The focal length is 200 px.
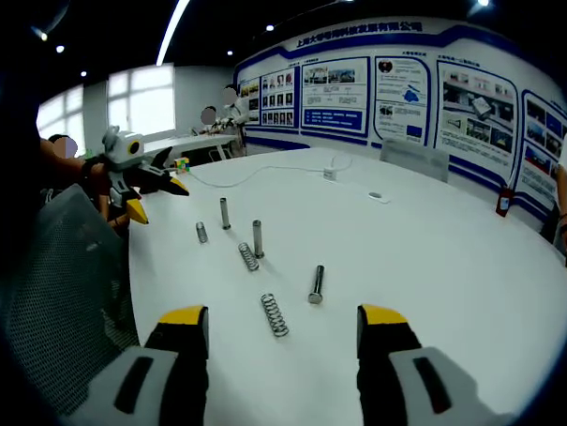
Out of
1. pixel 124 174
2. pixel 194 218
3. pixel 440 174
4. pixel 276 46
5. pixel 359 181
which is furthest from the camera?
pixel 276 46

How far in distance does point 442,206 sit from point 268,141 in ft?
11.87

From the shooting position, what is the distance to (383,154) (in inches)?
39.66

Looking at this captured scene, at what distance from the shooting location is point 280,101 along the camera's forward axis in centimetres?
308.1

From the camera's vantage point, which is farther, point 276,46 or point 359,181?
point 276,46

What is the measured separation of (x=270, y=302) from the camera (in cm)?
20.4

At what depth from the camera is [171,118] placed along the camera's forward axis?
3568mm

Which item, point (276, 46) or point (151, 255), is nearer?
point (151, 255)

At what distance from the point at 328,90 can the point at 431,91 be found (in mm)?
1391

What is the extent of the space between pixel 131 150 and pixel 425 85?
7.517 feet

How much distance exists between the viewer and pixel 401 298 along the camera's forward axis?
0.673 ft

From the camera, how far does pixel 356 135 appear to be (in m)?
2.22

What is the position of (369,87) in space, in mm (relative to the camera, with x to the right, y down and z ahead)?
(993, -1447, 1791)

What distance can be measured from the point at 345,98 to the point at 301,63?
104.6 cm

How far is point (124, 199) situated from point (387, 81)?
2.40m

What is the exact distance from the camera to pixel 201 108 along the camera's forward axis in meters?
3.92

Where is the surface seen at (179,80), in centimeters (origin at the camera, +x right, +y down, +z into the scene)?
(-235.5, -301.8, 327.8)

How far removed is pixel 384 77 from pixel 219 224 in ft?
7.55

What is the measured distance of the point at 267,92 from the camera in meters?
3.26

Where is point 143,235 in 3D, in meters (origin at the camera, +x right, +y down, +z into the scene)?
(-0.282, 0.044, 0.326)

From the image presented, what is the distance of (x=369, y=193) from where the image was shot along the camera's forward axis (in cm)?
53.3

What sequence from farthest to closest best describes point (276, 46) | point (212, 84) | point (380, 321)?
point (212, 84) > point (276, 46) > point (380, 321)

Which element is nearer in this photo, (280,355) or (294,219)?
(280,355)
